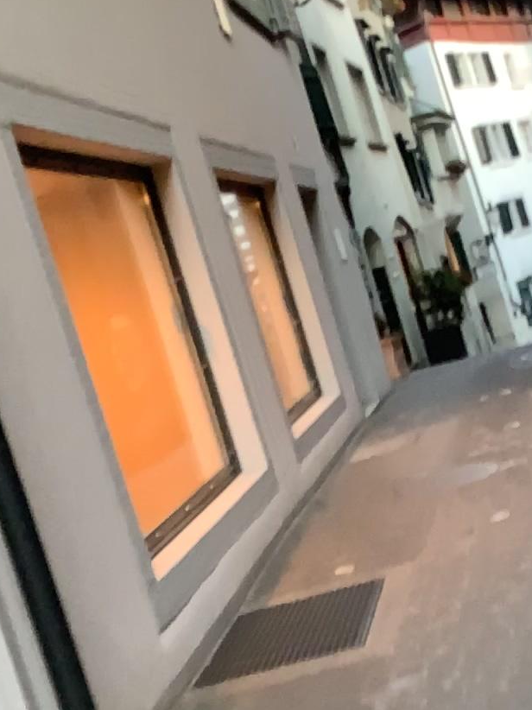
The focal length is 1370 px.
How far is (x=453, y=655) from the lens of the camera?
14.2 feet

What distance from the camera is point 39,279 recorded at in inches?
181

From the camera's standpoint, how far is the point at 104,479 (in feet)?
15.4

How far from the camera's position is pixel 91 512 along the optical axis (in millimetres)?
4526

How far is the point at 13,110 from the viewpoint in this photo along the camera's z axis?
16.3 feet

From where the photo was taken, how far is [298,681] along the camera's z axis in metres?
4.57

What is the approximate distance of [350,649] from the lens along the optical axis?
4.79 m
